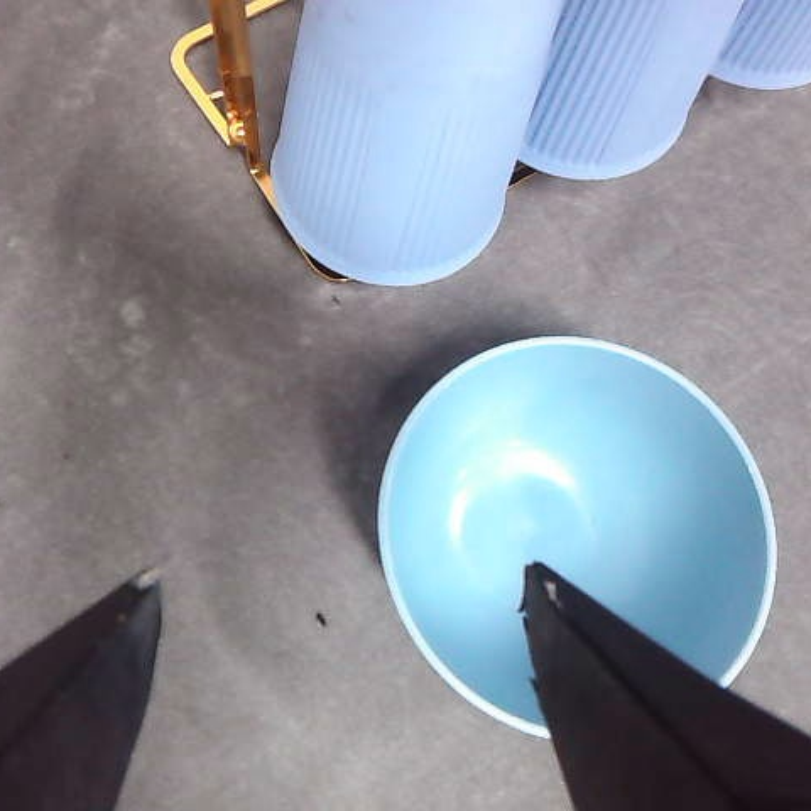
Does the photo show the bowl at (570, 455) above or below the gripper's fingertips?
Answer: above
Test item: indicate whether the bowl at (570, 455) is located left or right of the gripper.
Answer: right
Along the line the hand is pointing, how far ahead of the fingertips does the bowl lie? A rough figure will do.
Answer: ~15 cm
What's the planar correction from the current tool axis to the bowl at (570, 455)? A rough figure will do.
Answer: right: 8 cm and down: 5 cm
